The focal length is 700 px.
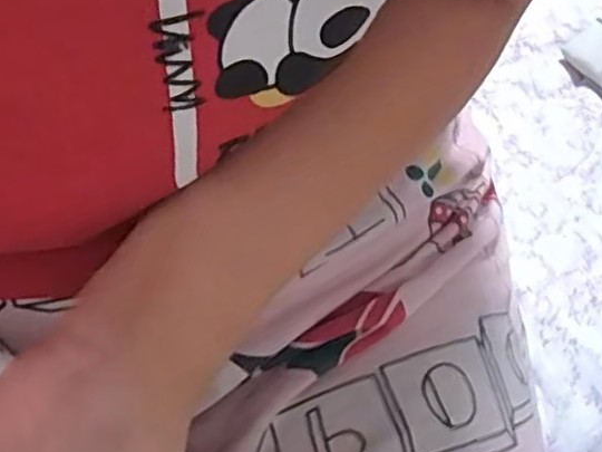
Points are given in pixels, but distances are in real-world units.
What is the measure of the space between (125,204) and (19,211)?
0.034m

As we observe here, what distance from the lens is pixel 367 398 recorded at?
309 mm

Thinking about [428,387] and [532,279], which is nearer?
[428,387]

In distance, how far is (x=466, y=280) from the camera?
1.148 ft

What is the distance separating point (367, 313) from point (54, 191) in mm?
146

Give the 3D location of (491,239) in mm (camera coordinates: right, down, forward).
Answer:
(105, 7, 375)

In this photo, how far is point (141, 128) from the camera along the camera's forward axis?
21.0cm

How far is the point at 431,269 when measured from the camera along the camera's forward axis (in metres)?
0.342

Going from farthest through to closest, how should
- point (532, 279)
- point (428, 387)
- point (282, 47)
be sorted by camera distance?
point (532, 279), point (428, 387), point (282, 47)

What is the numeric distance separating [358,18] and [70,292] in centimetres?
15.8

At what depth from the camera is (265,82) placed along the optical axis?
206mm

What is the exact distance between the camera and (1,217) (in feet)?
0.828

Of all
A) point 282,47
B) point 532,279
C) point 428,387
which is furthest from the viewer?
point 532,279

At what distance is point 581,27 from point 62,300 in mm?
466

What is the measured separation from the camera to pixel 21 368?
23.2 centimetres

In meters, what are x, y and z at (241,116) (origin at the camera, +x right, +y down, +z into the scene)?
(-0.017, -0.033, 0.215)

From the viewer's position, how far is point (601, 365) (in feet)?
1.361

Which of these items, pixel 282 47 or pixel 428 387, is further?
pixel 428 387

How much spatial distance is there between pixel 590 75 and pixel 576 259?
17.0 cm

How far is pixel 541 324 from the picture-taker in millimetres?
430

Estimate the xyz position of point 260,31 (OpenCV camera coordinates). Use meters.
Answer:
(-0.010, -0.053, 0.191)

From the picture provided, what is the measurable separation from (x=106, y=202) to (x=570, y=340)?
0.986ft
